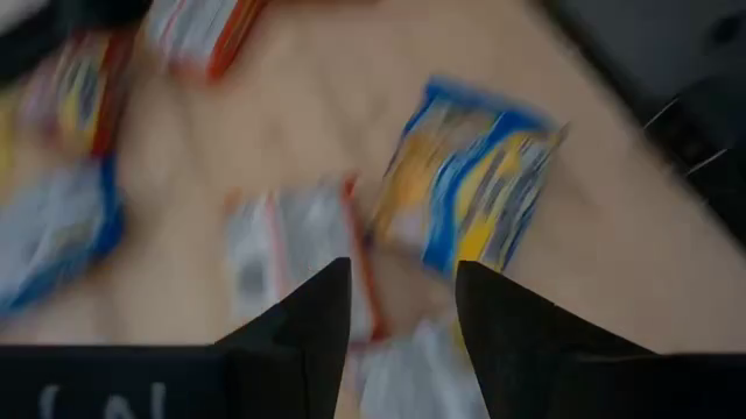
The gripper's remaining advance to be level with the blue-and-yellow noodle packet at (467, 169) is 16.6 centimeters.
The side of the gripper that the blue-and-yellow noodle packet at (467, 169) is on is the right.
